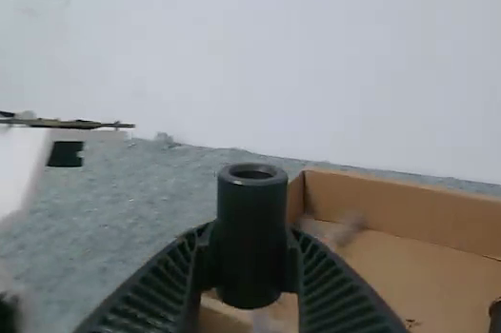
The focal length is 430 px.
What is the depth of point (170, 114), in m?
0.529
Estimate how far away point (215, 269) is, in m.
0.114
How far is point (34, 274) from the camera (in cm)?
28.3
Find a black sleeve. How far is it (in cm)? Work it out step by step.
Position in the image: (251, 223)
Endpoints: (210, 237), (287, 234)
Apparent size = √((287 − 210)² + (237 − 234)²) = 77 px
Actual size ≈ 2.1 cm
Distance = focal length × actual size / apparent size = 430 × 2.1 / 77 = 11.7 cm
